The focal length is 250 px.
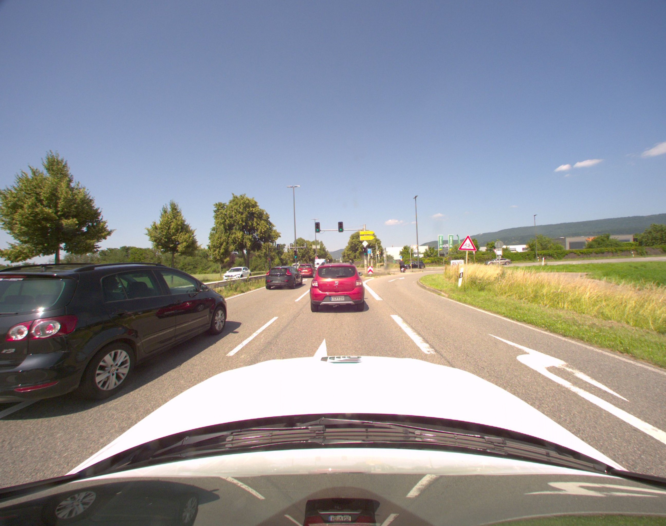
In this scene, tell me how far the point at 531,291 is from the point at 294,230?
94.6 ft

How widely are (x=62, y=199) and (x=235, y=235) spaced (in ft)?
103

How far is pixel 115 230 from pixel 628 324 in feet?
95.0

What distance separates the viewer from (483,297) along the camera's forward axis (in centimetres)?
958

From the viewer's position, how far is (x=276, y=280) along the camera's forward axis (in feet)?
47.6

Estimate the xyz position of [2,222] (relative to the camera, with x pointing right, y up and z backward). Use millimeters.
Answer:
(-22733, 2642, -16902)

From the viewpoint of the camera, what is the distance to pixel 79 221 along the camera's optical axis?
18766 millimetres

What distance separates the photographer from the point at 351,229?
112 ft

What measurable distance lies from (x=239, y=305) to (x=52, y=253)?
63.0ft

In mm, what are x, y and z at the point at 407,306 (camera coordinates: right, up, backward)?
(2379, -1524, -8501)

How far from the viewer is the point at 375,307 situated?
8599 millimetres

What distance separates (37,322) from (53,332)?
15 cm

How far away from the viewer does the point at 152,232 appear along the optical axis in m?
28.6

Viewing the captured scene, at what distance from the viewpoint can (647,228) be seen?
53.8 meters

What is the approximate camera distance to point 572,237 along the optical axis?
253 ft

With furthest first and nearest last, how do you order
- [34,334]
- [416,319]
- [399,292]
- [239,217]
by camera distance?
[239,217], [399,292], [416,319], [34,334]

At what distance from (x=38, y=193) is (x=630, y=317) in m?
31.1

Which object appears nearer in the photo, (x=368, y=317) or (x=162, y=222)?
(x=368, y=317)

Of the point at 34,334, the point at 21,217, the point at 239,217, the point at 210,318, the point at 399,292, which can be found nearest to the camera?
the point at 34,334

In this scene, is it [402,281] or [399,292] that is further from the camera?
[402,281]

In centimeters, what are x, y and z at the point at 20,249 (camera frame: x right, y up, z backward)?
(-2089, 77, -1642)

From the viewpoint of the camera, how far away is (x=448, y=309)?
25.6ft

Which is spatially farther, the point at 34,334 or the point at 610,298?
the point at 610,298
